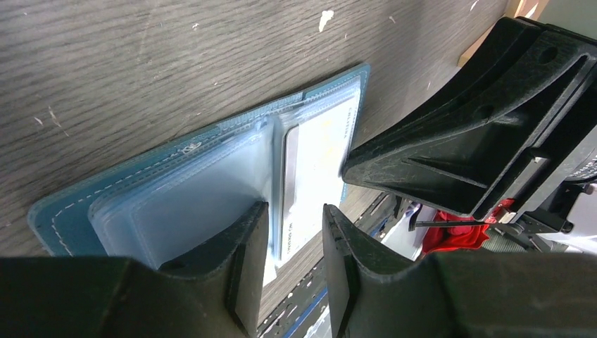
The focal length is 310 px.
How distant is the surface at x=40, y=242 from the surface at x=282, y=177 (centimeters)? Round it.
9 centimetres
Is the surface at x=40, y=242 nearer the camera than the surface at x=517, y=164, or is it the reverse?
The surface at x=40, y=242
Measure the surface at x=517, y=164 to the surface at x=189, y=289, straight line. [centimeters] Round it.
17 centimetres
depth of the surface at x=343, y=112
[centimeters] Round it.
16 centimetres
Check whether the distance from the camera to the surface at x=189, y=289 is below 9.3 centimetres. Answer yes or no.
Yes
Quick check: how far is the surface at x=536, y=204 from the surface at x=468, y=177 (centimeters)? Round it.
4 centimetres
